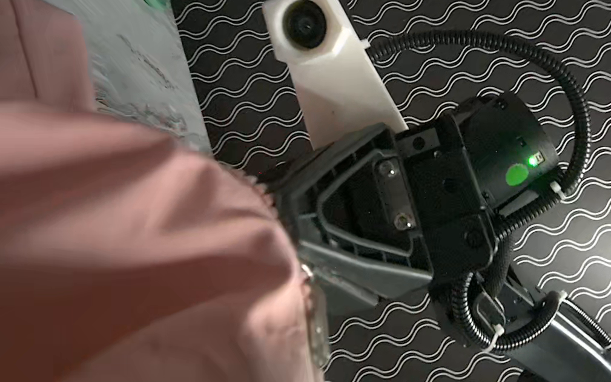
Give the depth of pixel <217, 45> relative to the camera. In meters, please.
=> approx. 0.763 meters
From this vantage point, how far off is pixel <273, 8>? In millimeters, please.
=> approx. 181 millimeters
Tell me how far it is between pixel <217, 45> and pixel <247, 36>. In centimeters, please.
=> approx. 5.5 centimeters
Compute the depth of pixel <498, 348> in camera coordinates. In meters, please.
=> approx. 0.249 meters
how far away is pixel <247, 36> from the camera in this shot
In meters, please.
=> approx. 0.754 meters
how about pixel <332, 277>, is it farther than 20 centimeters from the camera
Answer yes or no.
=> no
